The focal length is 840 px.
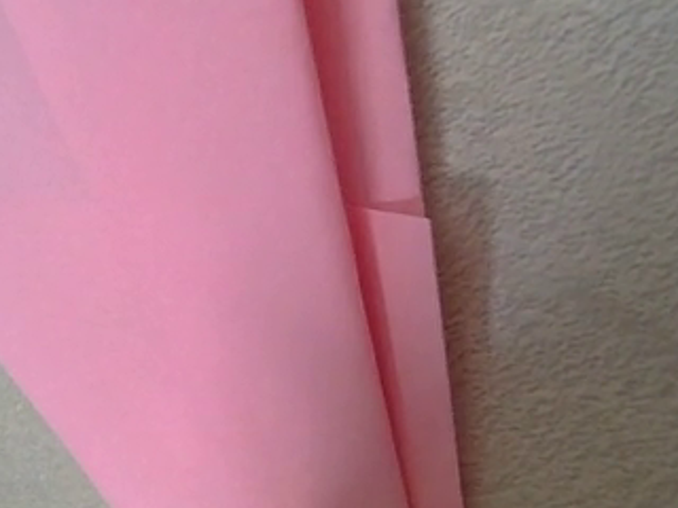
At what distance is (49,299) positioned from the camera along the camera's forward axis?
0.357 feet

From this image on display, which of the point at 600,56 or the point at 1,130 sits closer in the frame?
the point at 600,56

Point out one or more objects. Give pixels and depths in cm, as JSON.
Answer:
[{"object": "pink folds", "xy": [162, 212], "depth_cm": 9.0}]

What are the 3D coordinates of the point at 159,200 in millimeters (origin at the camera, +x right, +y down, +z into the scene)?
(-19, -6, 89)

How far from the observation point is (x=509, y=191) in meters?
0.068

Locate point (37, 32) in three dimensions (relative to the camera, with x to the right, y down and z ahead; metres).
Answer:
(-0.034, -0.025, 0.095)

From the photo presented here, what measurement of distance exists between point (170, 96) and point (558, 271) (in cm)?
4.2

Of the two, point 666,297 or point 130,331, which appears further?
point 130,331

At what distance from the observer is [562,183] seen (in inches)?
2.56

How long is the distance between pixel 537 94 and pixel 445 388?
0.088 feet

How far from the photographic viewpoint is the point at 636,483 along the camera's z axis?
0.222ft

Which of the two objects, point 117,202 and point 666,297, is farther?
point 117,202

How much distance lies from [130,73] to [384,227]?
0.033 meters

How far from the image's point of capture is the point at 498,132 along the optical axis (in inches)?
2.65

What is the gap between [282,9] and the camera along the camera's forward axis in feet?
0.237

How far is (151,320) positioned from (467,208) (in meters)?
0.043

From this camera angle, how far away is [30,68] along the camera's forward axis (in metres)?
0.098

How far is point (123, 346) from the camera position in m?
0.101
